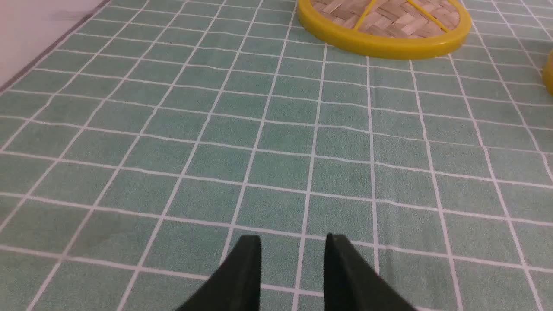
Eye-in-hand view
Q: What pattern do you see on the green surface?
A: It has a grid of pale lines, like square tiles.
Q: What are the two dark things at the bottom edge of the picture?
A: They are the tips of my gripper's fingers.
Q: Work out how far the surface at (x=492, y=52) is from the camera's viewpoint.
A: 18.1 inches
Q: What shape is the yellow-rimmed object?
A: Round, like a shallow disc
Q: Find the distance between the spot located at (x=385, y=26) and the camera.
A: 17.6 inches
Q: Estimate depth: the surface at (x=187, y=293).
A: 8.8 inches
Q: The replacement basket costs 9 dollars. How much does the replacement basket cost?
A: The replacement basket costs 9 dollars.
